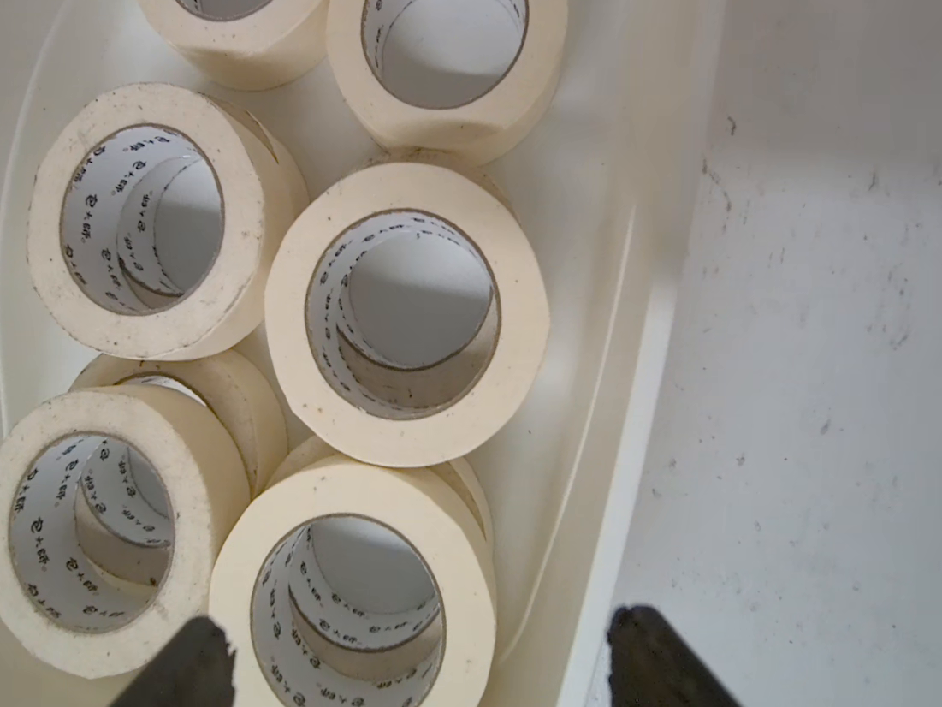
Determine whether the art tape at 407,434 is narrower than 2 inches.
A) No
B) Yes
A)

Please report the distance between the lens and the art tape at 407,434.
A) 9.1 inches
B) 4.2 inches
A)

